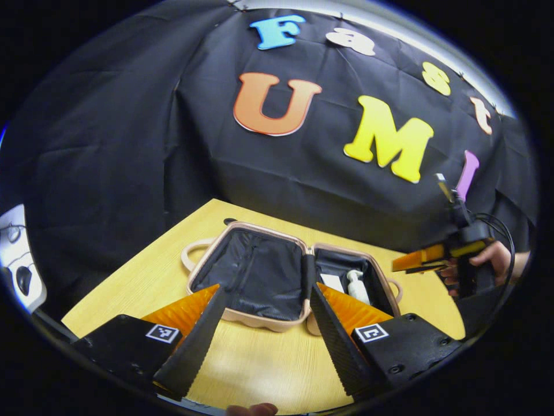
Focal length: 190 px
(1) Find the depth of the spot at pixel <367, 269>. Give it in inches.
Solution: About 18 in.
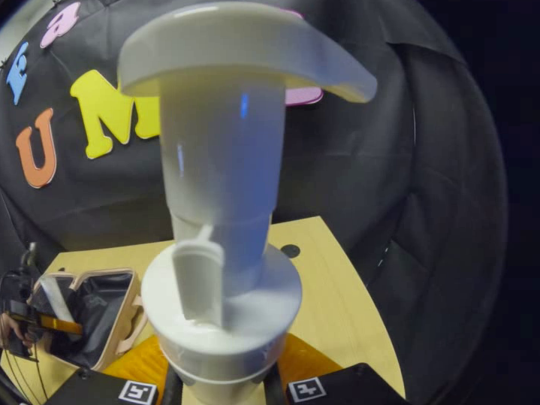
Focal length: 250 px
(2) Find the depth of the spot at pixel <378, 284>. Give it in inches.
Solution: About 42 in.
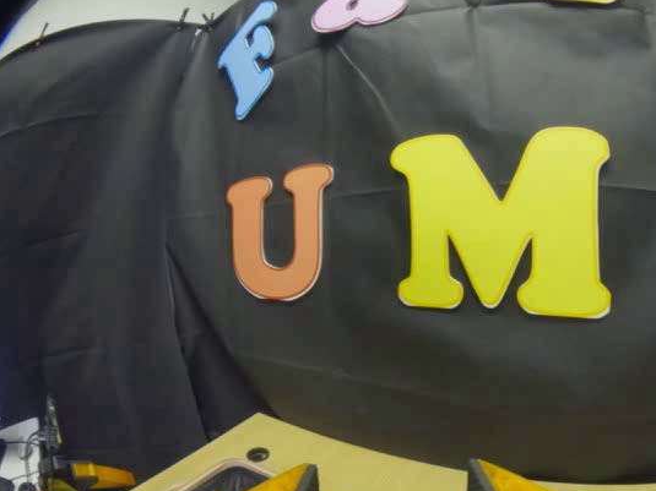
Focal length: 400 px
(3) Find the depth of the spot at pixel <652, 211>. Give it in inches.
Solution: About 19 in.
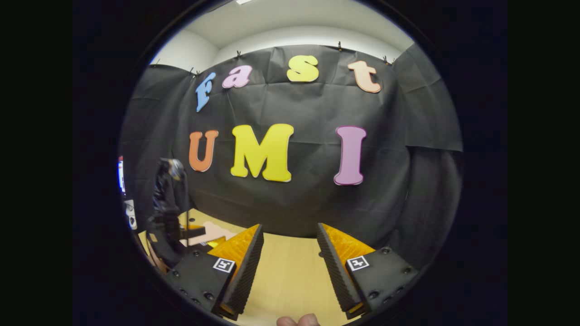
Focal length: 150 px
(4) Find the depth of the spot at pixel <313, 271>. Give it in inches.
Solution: About 20 in.
